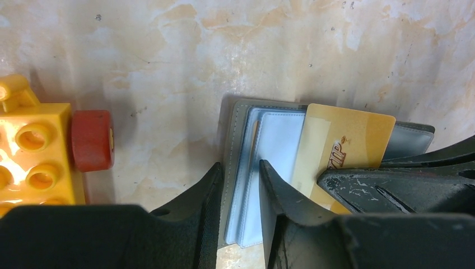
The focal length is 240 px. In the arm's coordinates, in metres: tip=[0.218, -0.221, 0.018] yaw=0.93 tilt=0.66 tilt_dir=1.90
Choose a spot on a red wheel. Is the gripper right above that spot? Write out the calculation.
Red wheel: pixel (91, 124)
Spot straight below the gripper: (241, 165)
Offset right in the image: about -0.072 m
Offset up in the image: about 0.038 m
Image right, in the arm's axes = (cos(yaw), sin(yaw)) = (cos(0.93), sin(0.93)) = (0.598, 0.802)
Image up, in the arm's axes = (-sin(yaw), cos(yaw)) = (-0.802, 0.598)
Move = offset right * image right + offset up * image up = -0.072 * (0.598, 0.802) + 0.038 * (-0.802, 0.598) = (-0.074, -0.035) m
New position = tip + move = (0.218, -0.221) + (-0.074, -0.035) = (0.144, -0.256) m
Length of the move = sqrt((-0.074)^2 + (-0.035)^2) = 0.082 m
Lined up (within 0.02 m)? 0.082 >= 0.02, so no
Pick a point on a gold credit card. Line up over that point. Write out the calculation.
Gold credit card: pixel (345, 134)
Spot straight below the gripper: (241, 165)
Offset right in the image: about 0.065 m
Offset up in the image: about 0.016 m
Image right, in the arm's axes = (cos(yaw), sin(yaw)) = (cos(0.93), sin(0.93)) = (0.598, 0.802)
Image up, in the arm's axes = (-sin(yaw), cos(yaw)) = (-0.802, 0.598)
Move = offset right * image right + offset up * image up = 0.065 * (0.598, 0.802) + 0.016 * (-0.802, 0.598) = (0.026, 0.062) m
New position = tip + move = (0.218, -0.221) + (0.026, 0.062) = (0.244, -0.159) m
Length of the move = sqrt(0.026^2 + 0.062^2) = 0.067 m
Lined up before moving (within 0.02 m)? 0.067 >= 0.02, so no
